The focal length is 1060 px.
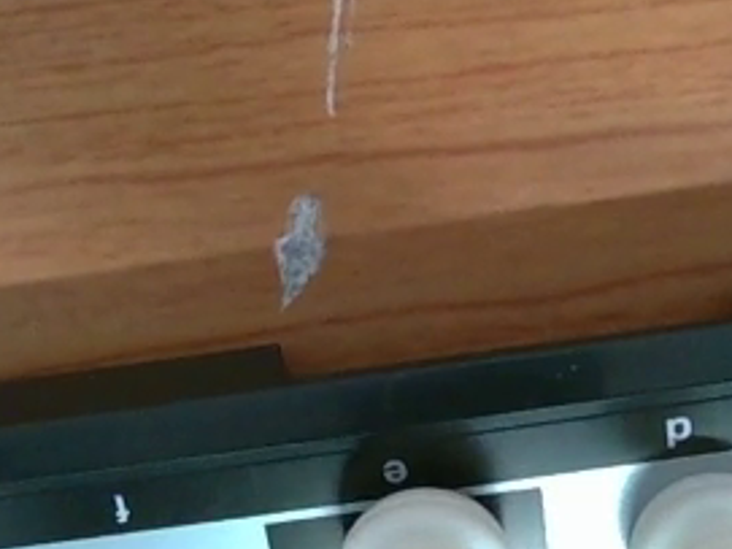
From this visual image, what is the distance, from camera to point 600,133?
4.77 inches

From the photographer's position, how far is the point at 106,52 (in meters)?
0.120

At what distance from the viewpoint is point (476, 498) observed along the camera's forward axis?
0.117 meters

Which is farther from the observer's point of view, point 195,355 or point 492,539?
point 195,355

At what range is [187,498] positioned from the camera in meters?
0.118

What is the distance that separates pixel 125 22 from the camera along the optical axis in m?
0.119

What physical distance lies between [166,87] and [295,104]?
0.015 m

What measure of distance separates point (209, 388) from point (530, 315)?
40mm

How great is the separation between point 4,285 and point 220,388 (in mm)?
31

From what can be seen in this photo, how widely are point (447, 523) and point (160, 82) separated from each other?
0.191ft

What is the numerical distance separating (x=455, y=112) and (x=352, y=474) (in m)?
0.042

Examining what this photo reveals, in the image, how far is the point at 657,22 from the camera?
117 millimetres

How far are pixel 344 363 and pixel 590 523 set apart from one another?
35mm

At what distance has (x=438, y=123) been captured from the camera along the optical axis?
12.2cm

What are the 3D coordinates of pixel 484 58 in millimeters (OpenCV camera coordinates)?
(13, -24, 119)

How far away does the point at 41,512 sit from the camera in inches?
4.70

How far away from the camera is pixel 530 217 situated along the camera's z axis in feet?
0.409

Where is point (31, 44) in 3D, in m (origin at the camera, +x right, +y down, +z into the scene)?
(-0.037, -0.026, 0.120)

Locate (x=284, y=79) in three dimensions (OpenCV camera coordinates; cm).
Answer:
(-0.9, -2.2, 12.1)
